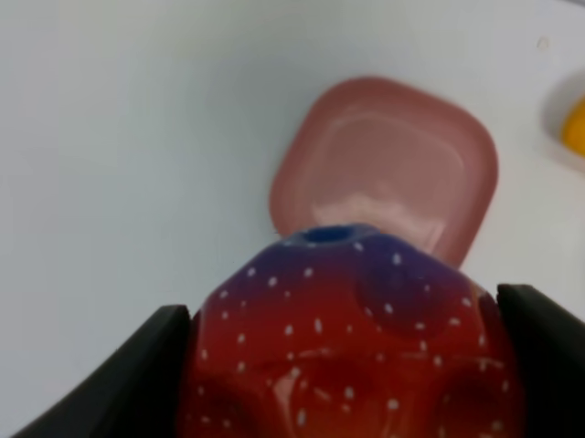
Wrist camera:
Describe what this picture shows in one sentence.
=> A red object with white spots and a bluish top is close to the camera between dark gripper fingers, with a pink plate behind it on a pale surface and part of a yellow object at the right edge.
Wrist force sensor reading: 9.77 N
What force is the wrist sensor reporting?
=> The wrist sensor is reporting 9.77 N.
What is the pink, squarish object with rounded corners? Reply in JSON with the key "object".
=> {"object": "plate"}
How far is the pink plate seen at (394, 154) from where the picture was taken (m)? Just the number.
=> 0.377
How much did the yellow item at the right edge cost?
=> Can't tell from a photo.
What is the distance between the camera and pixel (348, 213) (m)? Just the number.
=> 0.373
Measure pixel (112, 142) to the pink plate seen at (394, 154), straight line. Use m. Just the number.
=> 0.209
